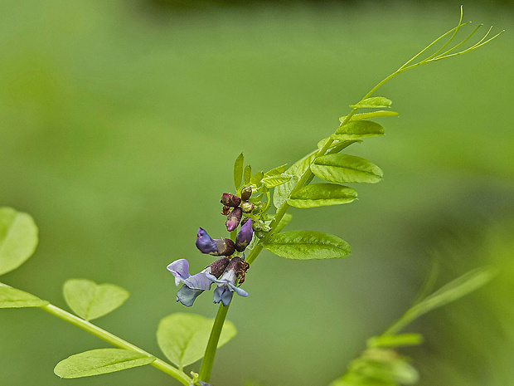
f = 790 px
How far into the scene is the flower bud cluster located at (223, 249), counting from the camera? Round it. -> It's about 17 centimetres away.
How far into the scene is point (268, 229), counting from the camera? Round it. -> It's about 17 centimetres away.
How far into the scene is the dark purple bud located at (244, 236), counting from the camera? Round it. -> It's about 16 centimetres away.
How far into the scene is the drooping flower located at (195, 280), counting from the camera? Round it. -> It's about 16 centimetres away.
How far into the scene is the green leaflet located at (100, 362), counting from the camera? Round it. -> It's about 18 centimetres away.
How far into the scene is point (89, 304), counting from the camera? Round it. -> It's about 22 centimetres away.
